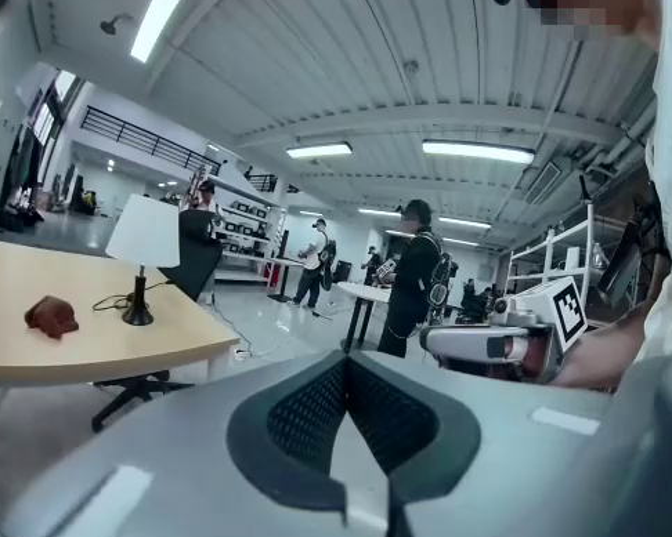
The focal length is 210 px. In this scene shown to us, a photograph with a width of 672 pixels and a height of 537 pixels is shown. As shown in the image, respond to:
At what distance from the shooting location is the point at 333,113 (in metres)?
2.293

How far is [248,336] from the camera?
2.208 meters

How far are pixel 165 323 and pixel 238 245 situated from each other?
369.1cm

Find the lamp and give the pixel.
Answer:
[141,256]

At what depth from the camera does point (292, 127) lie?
269.3 cm

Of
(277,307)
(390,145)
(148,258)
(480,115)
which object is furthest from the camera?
(277,307)

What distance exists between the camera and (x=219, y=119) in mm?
2852

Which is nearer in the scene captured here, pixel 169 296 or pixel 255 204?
pixel 169 296

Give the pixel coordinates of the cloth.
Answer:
(50, 315)

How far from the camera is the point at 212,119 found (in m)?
2.869

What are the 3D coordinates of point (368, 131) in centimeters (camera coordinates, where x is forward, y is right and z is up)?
(254.2, 45.3, 192.1)

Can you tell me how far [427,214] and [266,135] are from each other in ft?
9.901

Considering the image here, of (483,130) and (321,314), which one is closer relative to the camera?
(483,130)

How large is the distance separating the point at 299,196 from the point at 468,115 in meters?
4.110

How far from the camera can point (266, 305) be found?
10.905 feet

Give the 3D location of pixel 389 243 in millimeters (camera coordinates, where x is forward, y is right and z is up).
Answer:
(5039, 1322, 610)

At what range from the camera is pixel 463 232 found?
439.0 cm

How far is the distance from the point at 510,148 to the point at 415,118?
1.041 metres

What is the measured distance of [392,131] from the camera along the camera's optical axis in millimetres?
2384
